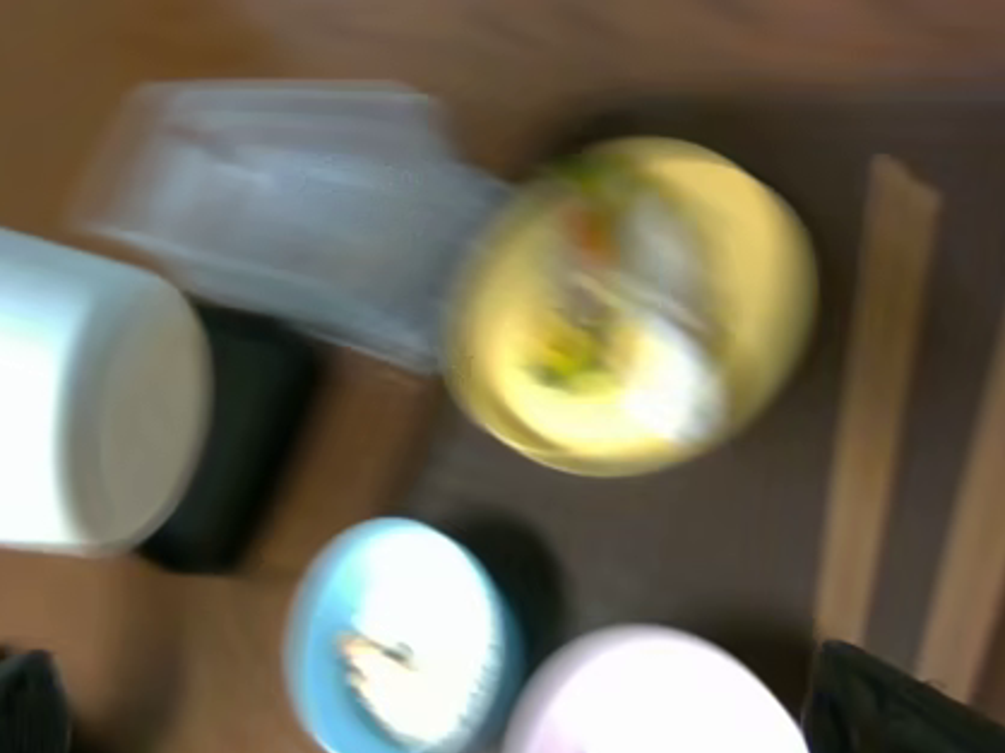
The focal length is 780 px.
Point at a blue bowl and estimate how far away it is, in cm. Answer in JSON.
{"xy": [393, 554], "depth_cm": 42.2}
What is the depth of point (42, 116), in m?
0.90
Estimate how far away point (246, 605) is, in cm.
51.2
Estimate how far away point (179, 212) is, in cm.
66.4
